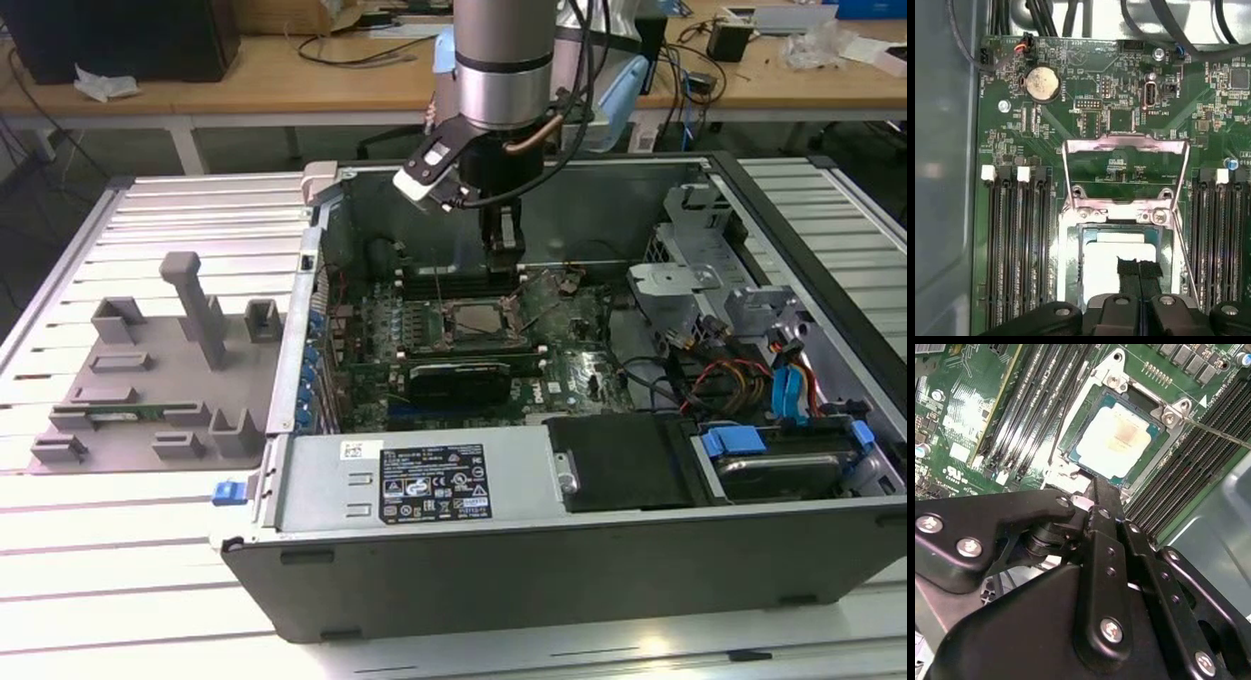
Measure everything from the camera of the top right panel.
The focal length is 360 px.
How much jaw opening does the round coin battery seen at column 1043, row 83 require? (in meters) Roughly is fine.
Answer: Looks like 0.02 m.
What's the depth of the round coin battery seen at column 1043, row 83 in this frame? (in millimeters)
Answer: Somewhere near 218 mm.
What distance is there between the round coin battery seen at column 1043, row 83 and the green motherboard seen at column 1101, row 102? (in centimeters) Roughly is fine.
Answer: My estimate is 4 cm.
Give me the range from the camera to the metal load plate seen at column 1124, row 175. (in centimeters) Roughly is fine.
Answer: Depth: 22 cm.
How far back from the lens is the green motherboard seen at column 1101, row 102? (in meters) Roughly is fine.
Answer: That's 0.22 m.
